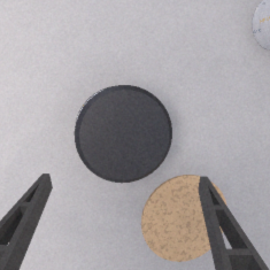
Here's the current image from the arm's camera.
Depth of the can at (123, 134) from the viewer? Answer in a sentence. The estimated depth of the can at (123, 134) from the camera is 23.1 cm.
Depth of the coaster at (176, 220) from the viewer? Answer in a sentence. The estimated depth of the coaster at (176, 220) from the camera is 28.8 cm.
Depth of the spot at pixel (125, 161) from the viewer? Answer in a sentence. The estimated depth of the spot at pixel (125, 161) from the camera is 23.5 cm.
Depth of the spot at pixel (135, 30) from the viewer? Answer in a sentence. The estimated depth of the spot at pixel (135, 30) from the camera is 25.5 cm.
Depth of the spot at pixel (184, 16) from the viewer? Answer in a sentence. The estimated depth of the spot at pixel (184, 16) from the camera is 26.2 cm.
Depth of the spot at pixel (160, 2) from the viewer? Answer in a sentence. The estimated depth of the spot at pixel (160, 2) from the camera is 25.6 cm.
